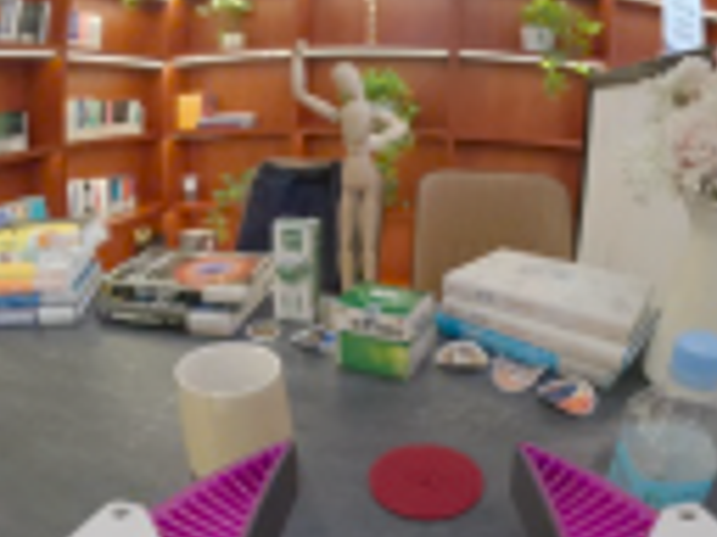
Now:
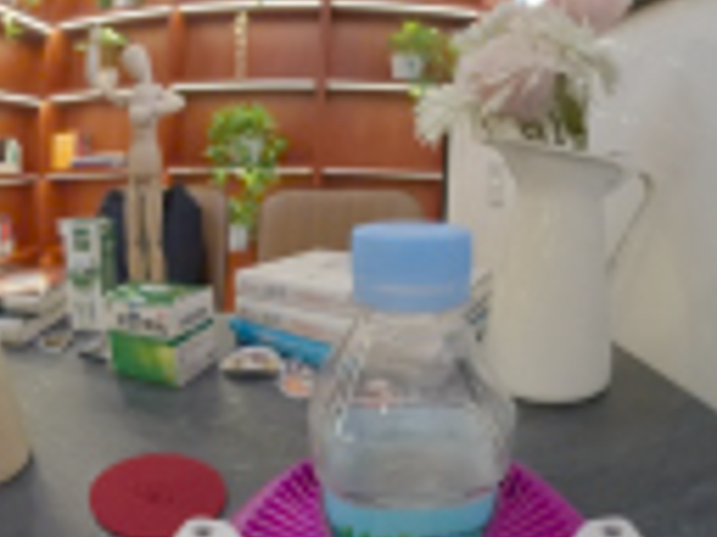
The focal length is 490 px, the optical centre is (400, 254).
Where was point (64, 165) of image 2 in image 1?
[189, 125]
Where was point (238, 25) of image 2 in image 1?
out of view
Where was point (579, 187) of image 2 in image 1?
out of view
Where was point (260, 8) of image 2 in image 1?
out of view
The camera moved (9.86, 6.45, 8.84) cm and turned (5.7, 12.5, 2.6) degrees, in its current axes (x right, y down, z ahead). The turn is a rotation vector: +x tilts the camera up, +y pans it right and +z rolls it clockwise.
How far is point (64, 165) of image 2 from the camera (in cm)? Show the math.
Same point in image 1: (189, 125)
Lens distortion: too large to triangulate
Depth ≈ 215.8 cm
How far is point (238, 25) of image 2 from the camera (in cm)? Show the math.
Same point in image 1: out of view, so can't triangulate
Depth ≈ 220.1 cm
